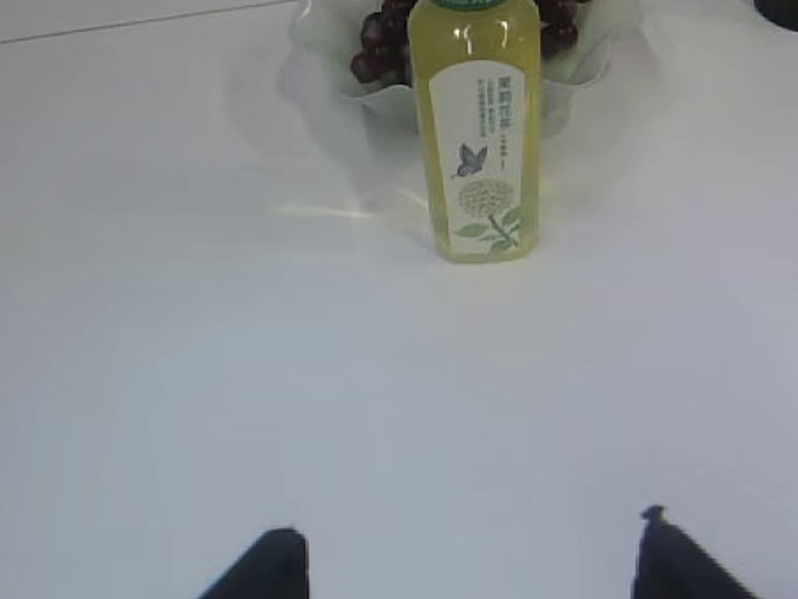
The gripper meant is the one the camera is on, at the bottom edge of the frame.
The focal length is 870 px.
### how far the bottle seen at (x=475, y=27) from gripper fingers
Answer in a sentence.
The bottle seen at (x=475, y=27) sits 31.5 centimetres from the gripper's fingertips.

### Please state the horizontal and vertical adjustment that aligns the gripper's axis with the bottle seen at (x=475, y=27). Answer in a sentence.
The in-plane displacement from the gripper axis to the bottle seen at (x=475, y=27) amounts to 0.5 centimetres right and 7.2 centimetres up.

